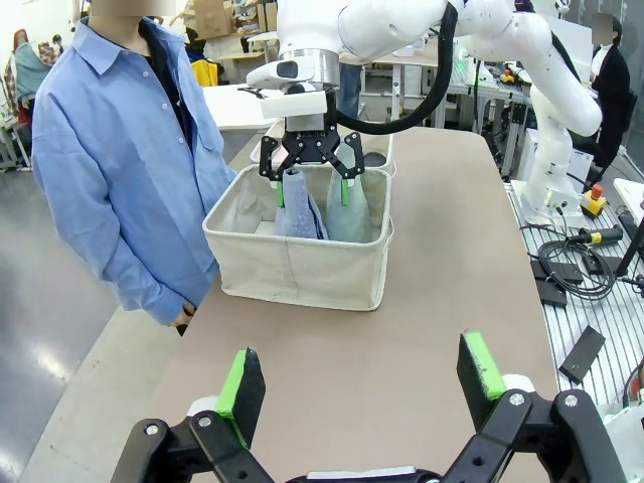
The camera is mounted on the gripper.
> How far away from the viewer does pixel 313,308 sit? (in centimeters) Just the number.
59.4
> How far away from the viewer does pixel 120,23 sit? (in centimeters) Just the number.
52.0
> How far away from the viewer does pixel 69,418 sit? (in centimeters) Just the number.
126.0
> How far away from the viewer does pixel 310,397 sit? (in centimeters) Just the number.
47.4
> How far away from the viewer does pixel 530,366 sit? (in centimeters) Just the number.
47.5
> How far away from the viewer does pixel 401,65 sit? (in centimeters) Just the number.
215.0
